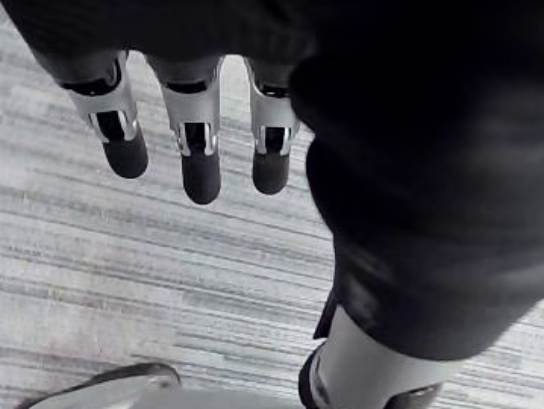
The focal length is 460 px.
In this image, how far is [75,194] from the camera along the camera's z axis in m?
0.57

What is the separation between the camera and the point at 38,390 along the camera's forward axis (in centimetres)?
48.7

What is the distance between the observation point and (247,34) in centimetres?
8.8

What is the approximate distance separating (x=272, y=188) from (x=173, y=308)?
401 mm

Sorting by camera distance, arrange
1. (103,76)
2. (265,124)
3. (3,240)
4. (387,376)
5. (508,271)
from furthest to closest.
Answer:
1. (3,240)
2. (265,124)
3. (103,76)
4. (387,376)
5. (508,271)

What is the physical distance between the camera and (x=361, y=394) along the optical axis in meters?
0.10

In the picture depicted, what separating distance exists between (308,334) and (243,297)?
0.10 m

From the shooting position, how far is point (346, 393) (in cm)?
9.9

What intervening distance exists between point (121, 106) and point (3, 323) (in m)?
0.45

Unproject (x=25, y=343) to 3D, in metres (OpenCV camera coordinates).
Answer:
(-0.278, 0.156, 0.498)

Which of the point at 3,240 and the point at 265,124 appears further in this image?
the point at 3,240

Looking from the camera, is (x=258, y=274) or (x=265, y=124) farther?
(x=258, y=274)

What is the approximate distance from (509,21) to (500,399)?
0.78 metres

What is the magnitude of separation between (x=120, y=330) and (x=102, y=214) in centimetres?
14.7

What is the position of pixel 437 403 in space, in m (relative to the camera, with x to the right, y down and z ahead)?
(0.238, 0.287, 0.645)

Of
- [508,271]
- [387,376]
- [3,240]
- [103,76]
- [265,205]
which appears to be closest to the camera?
[508,271]

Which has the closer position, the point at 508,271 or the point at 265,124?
the point at 508,271

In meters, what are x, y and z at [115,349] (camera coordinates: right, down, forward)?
(-0.184, 0.172, 0.524)

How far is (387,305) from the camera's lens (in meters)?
0.07

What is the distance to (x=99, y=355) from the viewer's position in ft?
1.69

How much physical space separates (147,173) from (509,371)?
2.019ft

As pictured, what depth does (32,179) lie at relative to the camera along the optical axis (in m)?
0.56

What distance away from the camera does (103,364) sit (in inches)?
20.25
